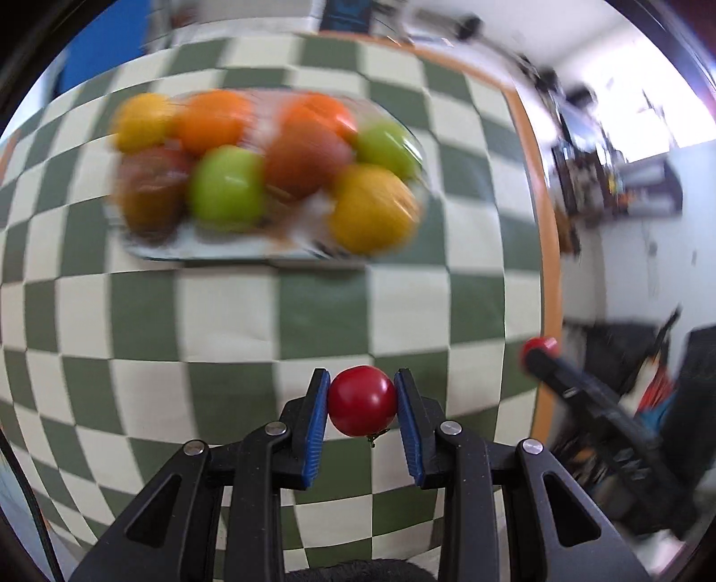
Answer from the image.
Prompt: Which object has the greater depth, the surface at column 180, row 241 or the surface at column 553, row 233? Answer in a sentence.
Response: Of the pair the surface at column 180, row 241 and the surface at column 553, row 233, the one farther out is the surface at column 553, row 233.

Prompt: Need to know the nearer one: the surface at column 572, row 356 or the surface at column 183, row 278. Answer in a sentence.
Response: Of the surface at column 183, row 278 and the surface at column 572, row 356, the one nearer the lens is the surface at column 183, row 278.

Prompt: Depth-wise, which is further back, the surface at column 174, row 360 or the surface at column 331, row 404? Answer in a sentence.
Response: Of the surface at column 174, row 360 and the surface at column 331, row 404, the more remote from the camera is the surface at column 174, row 360.

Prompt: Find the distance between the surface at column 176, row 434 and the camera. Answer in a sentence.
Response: Relative to the camera, the surface at column 176, row 434 sits at a depth of 7.3 in.

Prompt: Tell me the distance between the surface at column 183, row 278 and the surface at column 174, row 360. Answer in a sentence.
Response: A straight line from the surface at column 183, row 278 to the surface at column 174, row 360 would be 2.7 in long.

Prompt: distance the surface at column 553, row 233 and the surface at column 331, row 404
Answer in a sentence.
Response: From the surface at column 553, row 233 to the surface at column 331, row 404 it is 15.1 in.

